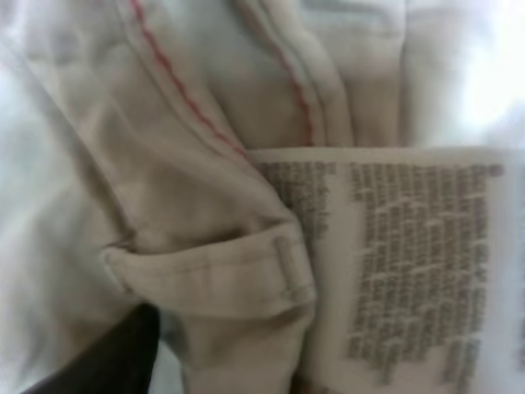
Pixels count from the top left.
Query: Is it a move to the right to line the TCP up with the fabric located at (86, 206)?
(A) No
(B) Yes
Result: (A) No
